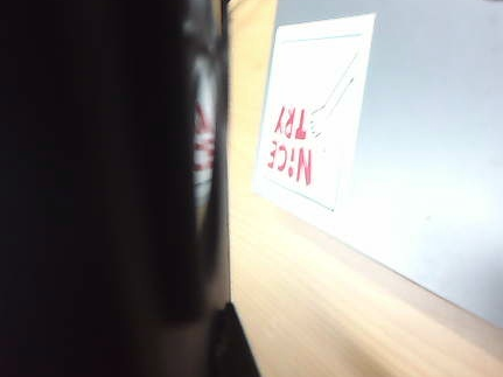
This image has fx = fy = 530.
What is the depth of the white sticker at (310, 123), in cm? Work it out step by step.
Physical span ≈ 9.4 cm
Edges: (296, 214), (326, 20)
Span in pixels = √((326 − 296)² + (214 − 20)²) = 196 px
Distance = focal length × physical span / span in pixels = 530 × 9.4 / 196 = 25.4 cm
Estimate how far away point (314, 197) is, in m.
0.24
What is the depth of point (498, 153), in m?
0.15
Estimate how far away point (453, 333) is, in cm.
18.6
